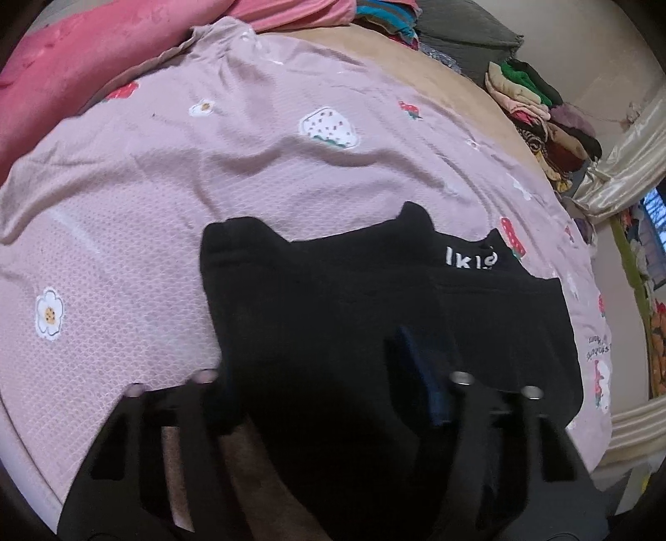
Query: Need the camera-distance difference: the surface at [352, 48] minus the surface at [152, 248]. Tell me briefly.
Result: Estimated 41.3 centimeters.
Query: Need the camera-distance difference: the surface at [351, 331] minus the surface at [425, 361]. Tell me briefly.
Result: Estimated 4.9 centimeters.
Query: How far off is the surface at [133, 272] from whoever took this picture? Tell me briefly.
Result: Maybe 12.0 centimeters.
